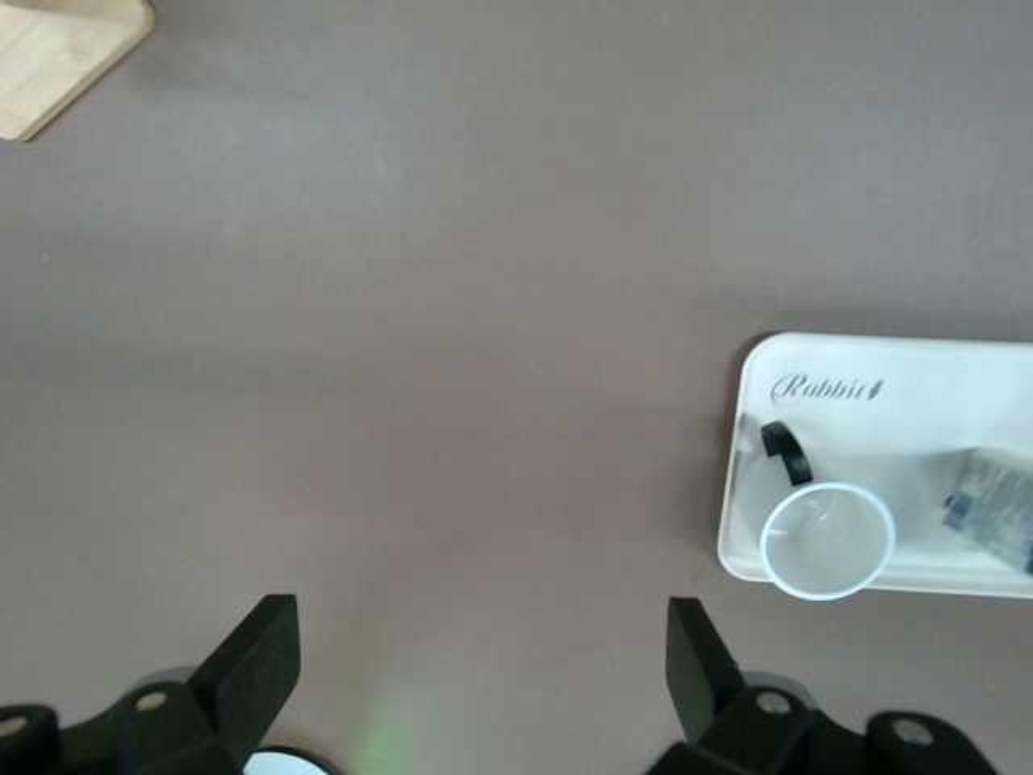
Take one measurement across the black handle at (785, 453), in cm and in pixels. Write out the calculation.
Real span ≈ 4.9 cm
Endpoints: (768, 425), (803, 483)
Apparent span = √((803 − 768)² + (483 − 425)²) = 68 px
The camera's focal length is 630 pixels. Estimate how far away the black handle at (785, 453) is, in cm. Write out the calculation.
Depth = focal length × real span ÷ apparent span = 630 × 4.9 ÷ 68 = 45.4 cm
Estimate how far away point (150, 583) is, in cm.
60.5
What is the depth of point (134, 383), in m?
0.55
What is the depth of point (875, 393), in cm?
50.2
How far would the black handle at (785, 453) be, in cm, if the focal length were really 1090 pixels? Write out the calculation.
Depth = focal length × real span ÷ apparent span = 1090 × 4.9 ÷ 68 = 78.5 cm
